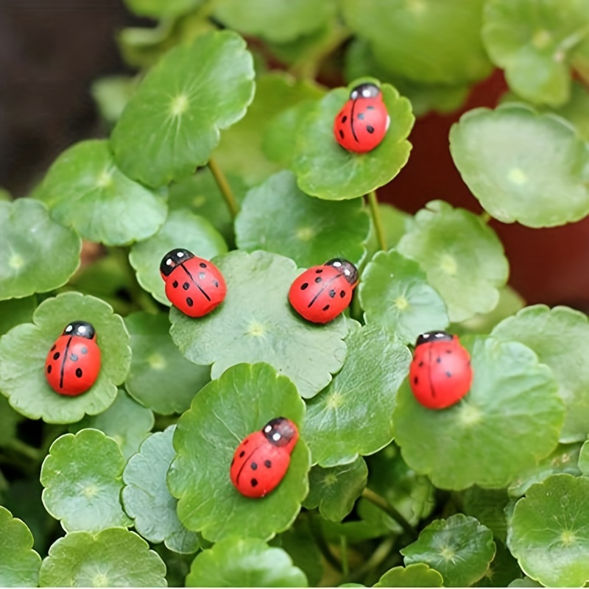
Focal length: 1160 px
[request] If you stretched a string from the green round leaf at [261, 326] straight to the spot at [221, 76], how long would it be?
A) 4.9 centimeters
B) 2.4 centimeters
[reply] A
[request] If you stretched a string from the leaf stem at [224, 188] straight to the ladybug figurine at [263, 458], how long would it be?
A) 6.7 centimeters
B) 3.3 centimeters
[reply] A
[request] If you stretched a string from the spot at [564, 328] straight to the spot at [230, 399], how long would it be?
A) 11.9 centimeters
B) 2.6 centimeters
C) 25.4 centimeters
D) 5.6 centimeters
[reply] D
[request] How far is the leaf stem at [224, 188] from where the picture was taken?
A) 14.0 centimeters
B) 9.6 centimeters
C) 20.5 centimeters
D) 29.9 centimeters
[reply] C
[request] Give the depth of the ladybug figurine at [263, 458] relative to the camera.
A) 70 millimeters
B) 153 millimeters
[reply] B
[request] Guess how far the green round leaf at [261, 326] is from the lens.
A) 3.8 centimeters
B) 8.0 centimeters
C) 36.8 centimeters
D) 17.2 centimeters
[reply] D
